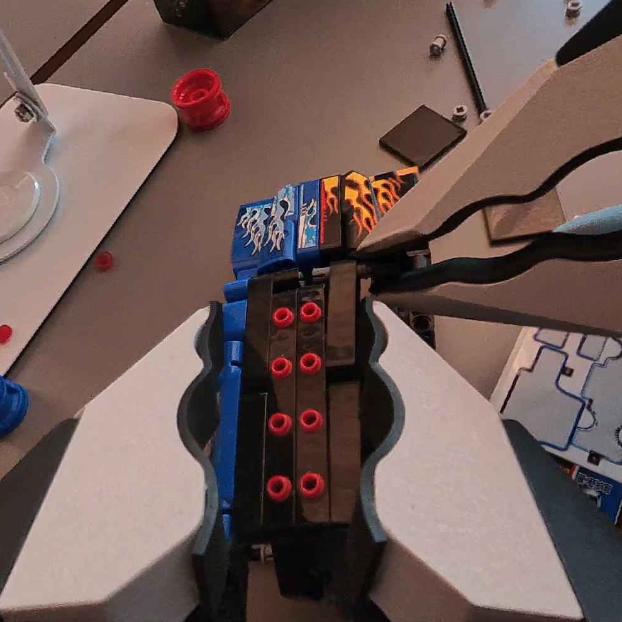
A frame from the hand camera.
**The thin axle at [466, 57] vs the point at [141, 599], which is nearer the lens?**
The point at [141, 599].

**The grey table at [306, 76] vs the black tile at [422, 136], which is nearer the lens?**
The black tile.

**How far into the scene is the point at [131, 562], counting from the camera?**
6.3 centimetres.

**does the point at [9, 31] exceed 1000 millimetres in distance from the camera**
No.

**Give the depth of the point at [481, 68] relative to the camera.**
30.2 centimetres.

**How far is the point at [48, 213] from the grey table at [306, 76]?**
18.1 centimetres.

